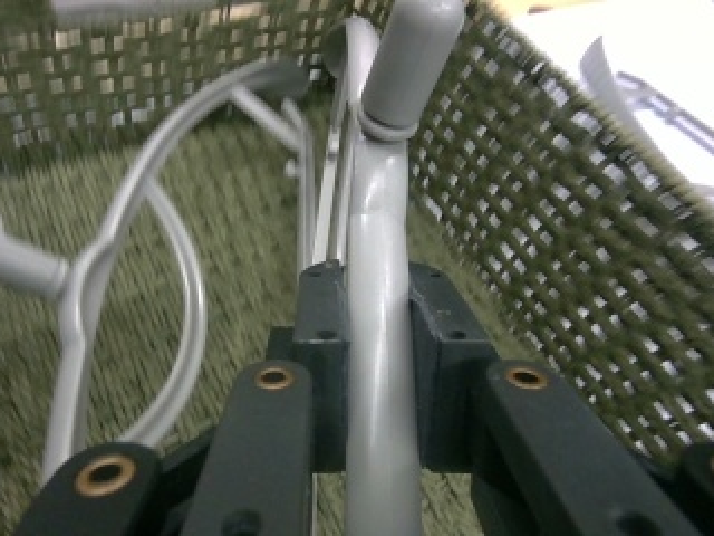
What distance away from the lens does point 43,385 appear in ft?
0.633

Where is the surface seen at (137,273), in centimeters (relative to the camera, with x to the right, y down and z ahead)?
(-10.7, 0.3, 22.9)

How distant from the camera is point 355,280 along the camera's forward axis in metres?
0.103

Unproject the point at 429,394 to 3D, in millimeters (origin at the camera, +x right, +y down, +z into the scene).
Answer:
(12, 21, 81)

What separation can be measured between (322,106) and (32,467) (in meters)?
0.259

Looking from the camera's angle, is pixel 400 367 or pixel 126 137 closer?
pixel 400 367

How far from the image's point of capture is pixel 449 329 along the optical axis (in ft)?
0.271

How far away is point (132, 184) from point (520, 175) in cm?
19.6

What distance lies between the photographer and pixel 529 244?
244mm

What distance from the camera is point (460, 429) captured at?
81 mm

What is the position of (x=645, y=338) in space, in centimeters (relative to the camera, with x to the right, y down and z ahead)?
(12.1, 2.9, 20.9)

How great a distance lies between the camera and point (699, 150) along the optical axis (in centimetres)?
42.9

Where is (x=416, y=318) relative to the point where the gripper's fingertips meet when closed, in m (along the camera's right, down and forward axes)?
(0.008, 0.002, -0.021)

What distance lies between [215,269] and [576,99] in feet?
0.591

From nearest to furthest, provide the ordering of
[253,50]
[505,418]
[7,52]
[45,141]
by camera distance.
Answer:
[505,418] → [7,52] → [45,141] → [253,50]

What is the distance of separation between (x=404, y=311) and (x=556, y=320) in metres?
0.174

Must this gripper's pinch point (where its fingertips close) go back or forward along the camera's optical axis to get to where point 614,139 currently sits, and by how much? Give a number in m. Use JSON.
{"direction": "forward", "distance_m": 0.080}

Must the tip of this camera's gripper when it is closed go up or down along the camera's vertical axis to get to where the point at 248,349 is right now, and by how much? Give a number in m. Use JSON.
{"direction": "down", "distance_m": 0.031}

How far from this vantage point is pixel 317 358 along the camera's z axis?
0.078 metres

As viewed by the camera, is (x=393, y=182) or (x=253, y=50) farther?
(x=253, y=50)

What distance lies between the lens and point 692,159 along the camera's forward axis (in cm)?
41.9

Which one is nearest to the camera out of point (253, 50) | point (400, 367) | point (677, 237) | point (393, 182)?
point (400, 367)

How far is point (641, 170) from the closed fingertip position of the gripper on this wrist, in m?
0.136

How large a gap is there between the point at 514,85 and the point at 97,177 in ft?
0.705

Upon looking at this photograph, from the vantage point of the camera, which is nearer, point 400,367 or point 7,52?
point 400,367

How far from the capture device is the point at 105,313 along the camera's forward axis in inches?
8.48

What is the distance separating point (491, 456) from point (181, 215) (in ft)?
0.728
